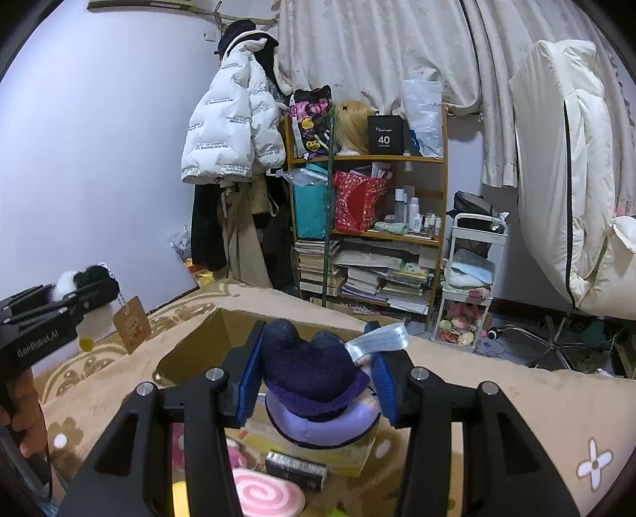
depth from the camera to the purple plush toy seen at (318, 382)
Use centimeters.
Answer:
The purple plush toy seen at (318, 382) sits about 8.3cm away.
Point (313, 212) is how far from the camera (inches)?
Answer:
41.0in or so.
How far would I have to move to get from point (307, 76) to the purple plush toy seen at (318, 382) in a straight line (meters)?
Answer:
It comes to 1.401m.
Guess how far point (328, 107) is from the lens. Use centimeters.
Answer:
It's roughly 93.0cm from the lens.
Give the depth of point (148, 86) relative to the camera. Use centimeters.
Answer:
Approximately 80.7cm.
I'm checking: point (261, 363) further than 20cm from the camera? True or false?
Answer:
False
